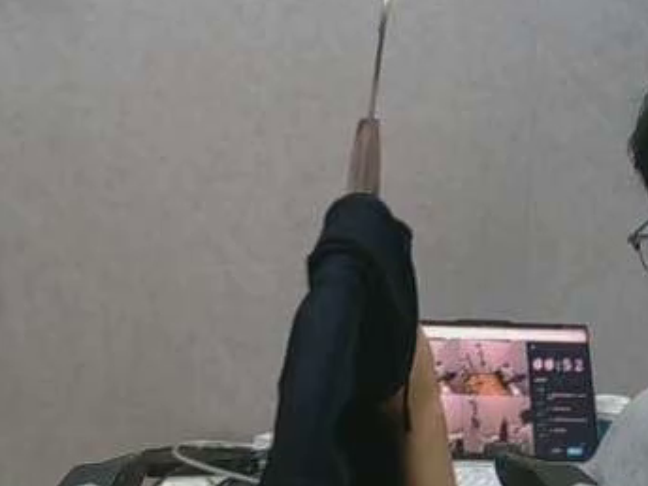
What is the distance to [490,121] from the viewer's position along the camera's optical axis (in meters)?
1.408

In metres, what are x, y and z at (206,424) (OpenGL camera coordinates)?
(-0.224, -0.347, -1.379)

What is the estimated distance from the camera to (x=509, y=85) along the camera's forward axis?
4.628 ft

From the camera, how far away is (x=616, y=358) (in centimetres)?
141.3

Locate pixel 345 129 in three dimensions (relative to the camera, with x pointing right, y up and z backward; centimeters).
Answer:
(3.8, 20.4, -136.0)

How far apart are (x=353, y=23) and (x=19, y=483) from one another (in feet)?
3.536

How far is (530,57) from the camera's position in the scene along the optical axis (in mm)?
1413

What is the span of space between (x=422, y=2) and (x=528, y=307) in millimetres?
601

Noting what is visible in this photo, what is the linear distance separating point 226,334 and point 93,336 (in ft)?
0.835

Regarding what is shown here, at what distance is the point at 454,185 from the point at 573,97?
27.4 centimetres

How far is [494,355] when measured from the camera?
1.219m

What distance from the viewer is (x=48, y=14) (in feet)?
4.530

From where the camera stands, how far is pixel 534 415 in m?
1.185

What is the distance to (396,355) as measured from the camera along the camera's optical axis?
1.396ft
